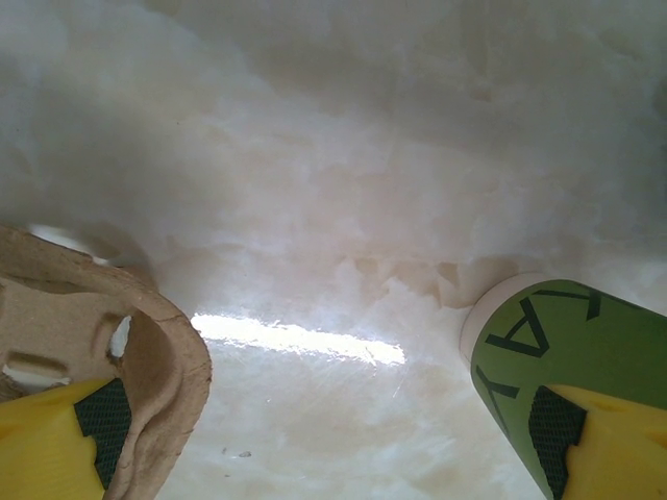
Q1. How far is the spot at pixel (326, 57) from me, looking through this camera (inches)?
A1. 5.3 in

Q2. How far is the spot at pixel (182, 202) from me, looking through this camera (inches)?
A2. 5.5 in

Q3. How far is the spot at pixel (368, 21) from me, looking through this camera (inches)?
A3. 5.2 in

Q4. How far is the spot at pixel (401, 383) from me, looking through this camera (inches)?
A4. 7.4 in

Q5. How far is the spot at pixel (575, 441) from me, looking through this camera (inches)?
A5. 3.1 in

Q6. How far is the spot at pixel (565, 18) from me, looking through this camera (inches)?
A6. 5.7 in

